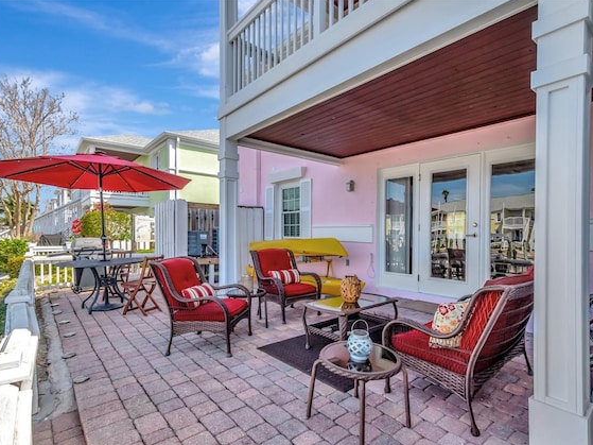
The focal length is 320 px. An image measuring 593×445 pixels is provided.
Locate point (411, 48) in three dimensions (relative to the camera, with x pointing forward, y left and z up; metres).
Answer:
(2.47, -0.89, 1.35)

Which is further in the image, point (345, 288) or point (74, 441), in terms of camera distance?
point (345, 288)

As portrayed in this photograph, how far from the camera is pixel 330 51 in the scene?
3198 mm

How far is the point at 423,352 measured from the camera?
2.31 metres

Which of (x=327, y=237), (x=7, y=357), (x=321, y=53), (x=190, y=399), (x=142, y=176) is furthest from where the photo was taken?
(x=327, y=237)

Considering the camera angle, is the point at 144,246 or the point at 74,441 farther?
the point at 144,246

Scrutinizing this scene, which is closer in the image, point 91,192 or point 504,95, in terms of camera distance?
point 504,95

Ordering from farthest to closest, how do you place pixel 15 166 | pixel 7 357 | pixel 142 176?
pixel 142 176, pixel 15 166, pixel 7 357

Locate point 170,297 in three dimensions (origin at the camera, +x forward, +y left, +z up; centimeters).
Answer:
(340, 131, -78)

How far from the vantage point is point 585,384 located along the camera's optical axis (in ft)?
5.55

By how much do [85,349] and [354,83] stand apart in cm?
390

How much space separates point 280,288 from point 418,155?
10.5 feet

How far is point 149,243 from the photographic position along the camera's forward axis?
9.72m

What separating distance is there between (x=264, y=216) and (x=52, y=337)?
519 cm

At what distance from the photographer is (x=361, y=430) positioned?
5.95 ft

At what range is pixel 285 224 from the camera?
319 inches

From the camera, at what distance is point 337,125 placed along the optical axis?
14.9ft

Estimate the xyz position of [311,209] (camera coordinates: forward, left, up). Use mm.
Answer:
(7360, -349, 294)

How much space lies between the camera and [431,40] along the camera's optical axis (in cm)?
237

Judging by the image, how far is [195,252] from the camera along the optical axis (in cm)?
716

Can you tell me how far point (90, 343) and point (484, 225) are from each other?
17.3 feet

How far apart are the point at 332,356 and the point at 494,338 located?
1.07 meters

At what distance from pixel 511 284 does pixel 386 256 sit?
12.7ft
